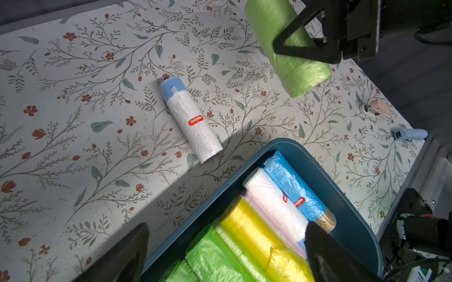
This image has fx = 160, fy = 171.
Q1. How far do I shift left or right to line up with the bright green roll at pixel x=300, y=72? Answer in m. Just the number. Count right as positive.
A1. 0.093

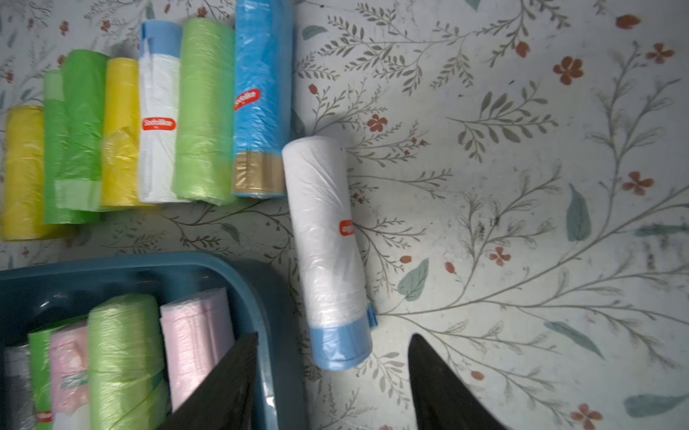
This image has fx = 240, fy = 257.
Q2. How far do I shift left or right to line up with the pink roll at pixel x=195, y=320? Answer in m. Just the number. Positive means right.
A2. -0.105

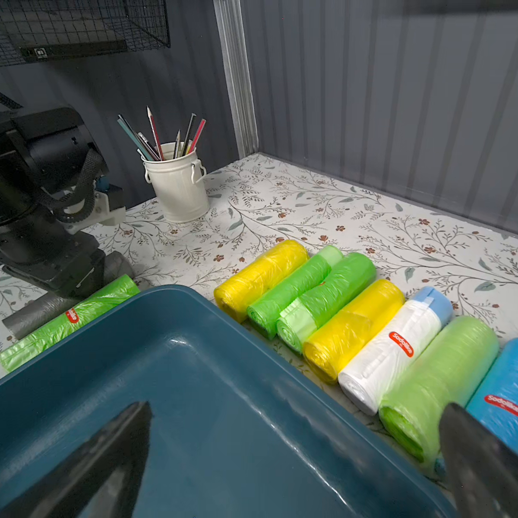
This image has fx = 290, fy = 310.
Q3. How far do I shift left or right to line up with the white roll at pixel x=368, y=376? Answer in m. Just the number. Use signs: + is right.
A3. 0.063

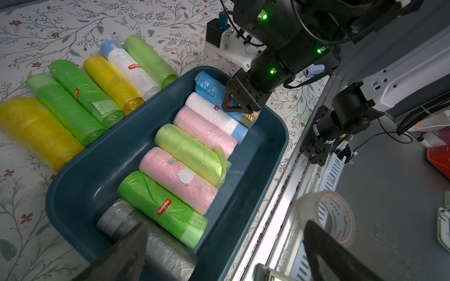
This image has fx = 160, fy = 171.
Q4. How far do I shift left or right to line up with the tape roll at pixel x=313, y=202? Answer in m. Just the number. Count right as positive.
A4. 0.177

